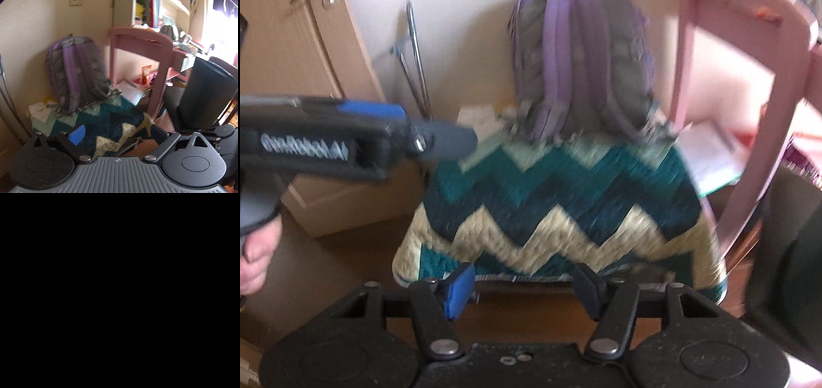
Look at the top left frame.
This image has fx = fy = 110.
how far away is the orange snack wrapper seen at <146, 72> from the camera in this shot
Approximately 1.070 m.
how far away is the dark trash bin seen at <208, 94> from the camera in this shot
Approximately 0.323 m.
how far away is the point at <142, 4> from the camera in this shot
Approximately 0.562 m.
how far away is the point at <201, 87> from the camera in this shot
Approximately 0.347 m.
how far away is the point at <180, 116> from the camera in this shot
Approximately 0.505 m.
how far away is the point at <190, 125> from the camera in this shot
Approximately 0.433 m.
